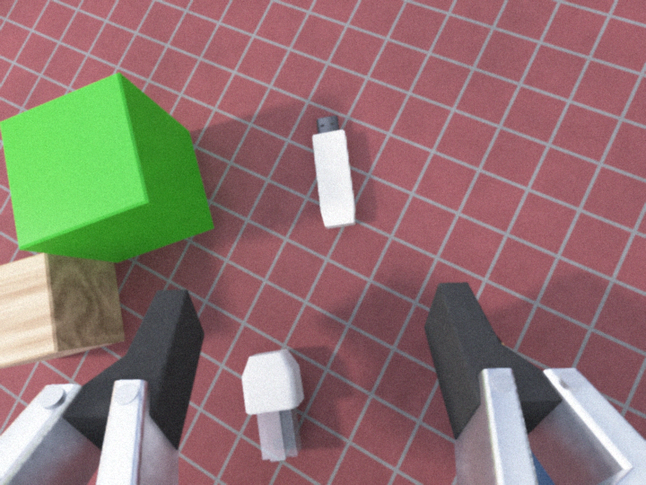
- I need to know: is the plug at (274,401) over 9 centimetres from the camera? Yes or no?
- yes
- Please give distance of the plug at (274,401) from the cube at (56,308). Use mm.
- Around 75 millimetres.
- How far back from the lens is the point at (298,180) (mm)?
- Approximately 144 millimetres.
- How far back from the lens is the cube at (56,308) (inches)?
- Estimated at 4.7 inches.
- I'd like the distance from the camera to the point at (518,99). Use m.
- The point at (518,99) sits about 0.135 metres away.
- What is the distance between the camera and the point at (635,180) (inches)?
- It's about 4.9 inches away.
